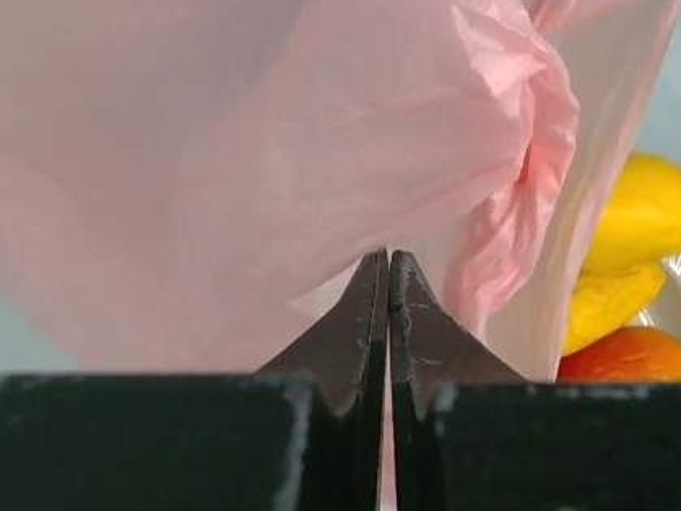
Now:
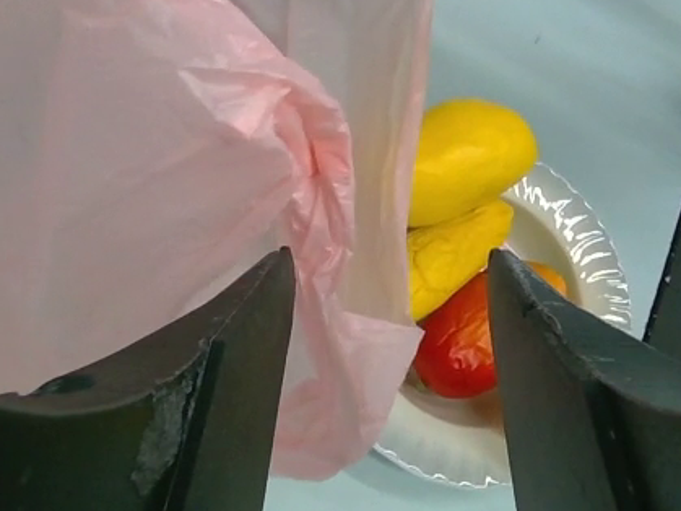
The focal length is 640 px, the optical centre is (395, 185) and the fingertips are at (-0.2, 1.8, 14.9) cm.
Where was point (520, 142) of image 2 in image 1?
out of view
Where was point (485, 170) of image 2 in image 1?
[659, 232]
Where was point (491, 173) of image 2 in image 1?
[665, 237]
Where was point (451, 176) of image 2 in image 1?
[624, 230]
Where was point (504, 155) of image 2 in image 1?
out of view
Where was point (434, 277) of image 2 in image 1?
[580, 324]
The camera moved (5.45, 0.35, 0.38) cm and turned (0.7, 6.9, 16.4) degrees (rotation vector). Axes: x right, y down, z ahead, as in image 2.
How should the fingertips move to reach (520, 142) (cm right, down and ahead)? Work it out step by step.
Same point in image 1: out of view, so can't triangulate
Depth ≈ 37.3 cm
Right of the camera = (x - centre x) * depth / focal length = (520 - 395) * 37.3 / 640 = 7.3 cm
Down from the camera = (y - centre y) * depth / focal length = (142 - 185) * 37.3 / 640 = -2.5 cm
Offset = (right, down, depth) - fingertips = (7.3, -2.5, 37.3) - (-0.2, 1.8, 14.9) = (7.5, -4.3, 22.4) cm
Would the fingertips close on that exact spot? no
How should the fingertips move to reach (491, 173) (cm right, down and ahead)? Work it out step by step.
Same point in image 1: (665, 237)
Lens distortion: small
Corrected for the turn = (665, 237) rotated by (-0.7, -6.9, -16.4) degrees = (584, 178)
Disparity in x = 584 - 491 = 93 px
Pixels from centre = 584 - 395 = 189 px
Depth = (focal length * move right - pixels from centre * move ahead) / disparity = (640 * 5.45 - 189 * 0.38) / 93 = (3488 - 71.82) / 93 = 3416.18 / 93 = 36.7 cm
Right of the camera = (x - centre x) * depth / focal length = (491 - 395) * 36.7 / 640 = 5.5 cm
Down from the camera = (y - centre y) * depth / focal length = (173 - 185) * 36.7 / 640 = -0.7 cm
Offset = (right, down, depth) - fingertips = (5.5, -0.7, 36.7) - (-0.2, 1.8, 14.9) = (5.7, -2.5, 21.8) cm
Would the fingertips close on that exact spot? no
